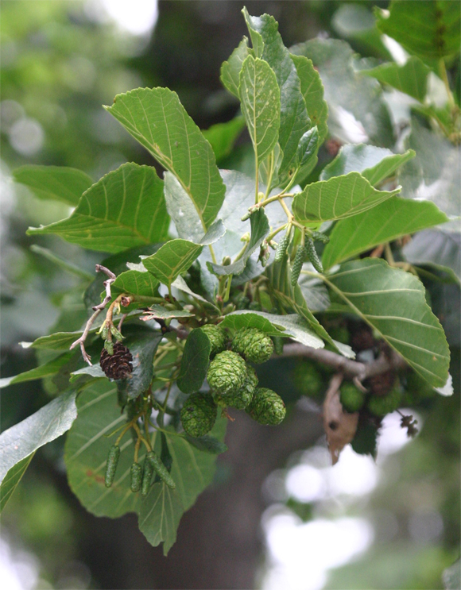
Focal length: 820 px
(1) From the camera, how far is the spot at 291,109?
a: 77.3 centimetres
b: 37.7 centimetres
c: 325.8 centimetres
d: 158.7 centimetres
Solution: b: 37.7 centimetres
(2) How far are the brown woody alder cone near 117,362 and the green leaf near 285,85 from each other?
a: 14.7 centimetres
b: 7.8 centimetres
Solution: a: 14.7 centimetres
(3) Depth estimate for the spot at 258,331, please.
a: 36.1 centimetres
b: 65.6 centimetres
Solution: a: 36.1 centimetres
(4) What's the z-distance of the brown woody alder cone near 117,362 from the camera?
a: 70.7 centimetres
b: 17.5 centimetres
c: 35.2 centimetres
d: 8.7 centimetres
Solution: c: 35.2 centimetres
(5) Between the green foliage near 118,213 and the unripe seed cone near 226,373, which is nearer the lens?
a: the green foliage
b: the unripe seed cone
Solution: b: the unripe seed cone
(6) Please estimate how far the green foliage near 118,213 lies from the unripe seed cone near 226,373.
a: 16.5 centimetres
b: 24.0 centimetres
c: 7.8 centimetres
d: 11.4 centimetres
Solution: d: 11.4 centimetres
